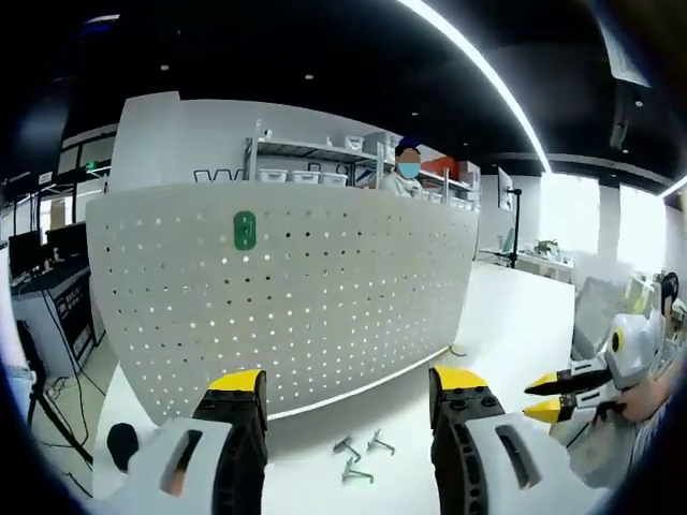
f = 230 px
Is the pegboard at (290, 300) nearer than 100 millimeters to the camera or not?

No.

distance camera the table at (515, 322)
Report lengths in mm.

~658 millimeters.

please estimate depth for the surface at (224, 406)
Report lengths in mm.

~67 millimeters.

When you look at this picture and think about how far things are from the camera, which would you say is nearer, the surface at (515, 235) or the surface at (395, 284)?

The surface at (395, 284).

From this vantage point, how far off is the surface at (435, 161)? Report lengths in mm.

~3890 millimeters.

What depth would a depth sensor at the camera report for the surface at (219, 292)? Report lengths in mm.

~239 millimeters.

What is the true 3D distance from the surface at (291, 106) to the pegboard at (290, 300)? Report lengths in mm.

~3060 millimeters.

